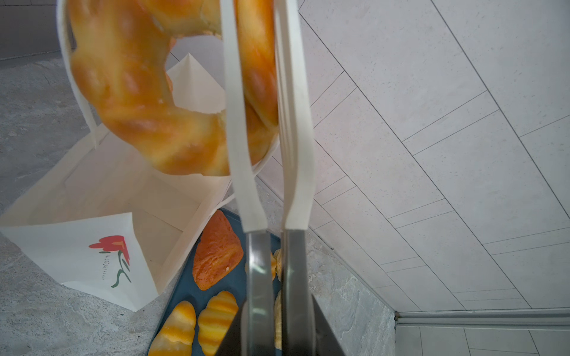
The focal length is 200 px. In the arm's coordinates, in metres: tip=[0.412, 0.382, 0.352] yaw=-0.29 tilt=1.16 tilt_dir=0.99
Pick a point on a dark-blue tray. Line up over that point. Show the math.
Dark-blue tray: pixel (187, 291)
Going straight down, the gripper lands at: (159, 331)
Offset right in the image ≈ 0.032 m
Offset up in the image ≈ 0.058 m
Image right, in the arm's axes = (cos(yaw), sin(yaw)) = (cos(-0.29), sin(-0.29)) = (0.958, -0.286)
Image up, in the arm's axes = (-sin(yaw), cos(yaw)) = (0.286, 0.958)
Move = offset right * image right + offset up * image up = 0.032 * (0.958, -0.286) + 0.058 * (0.286, 0.958) = (0.047, 0.046) m
Target = tip + move = (0.412, 0.382) + (0.047, 0.046) = (0.459, 0.428) m
Distance to move = sqrt(0.047^2 + 0.046^2) = 0.066 m
Lined up before moving (within 0.02 m)? 0.066 >= 0.02, so no
